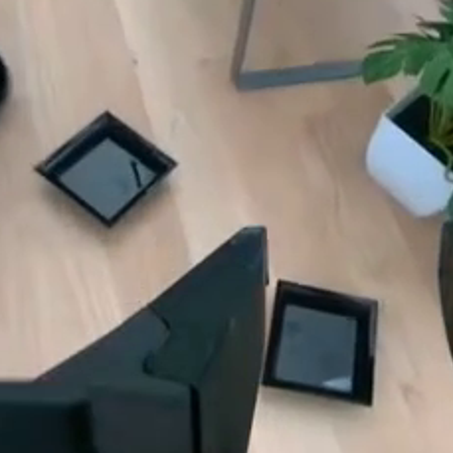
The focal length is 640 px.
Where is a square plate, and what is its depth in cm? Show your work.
Position in the image: (321, 341)
Edge pixels: (314, 393), (334, 292)
Apparent size = sqrt((334 - 314)**2 + (393 - 292)**2) = 103 px
Real size ~ 5.9 cm
Distance = focal length * real size / apparent size = 640 * 5.9 / 103 = 36.7 cm
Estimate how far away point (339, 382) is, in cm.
35.8
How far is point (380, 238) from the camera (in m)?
0.425
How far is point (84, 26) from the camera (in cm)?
47.8
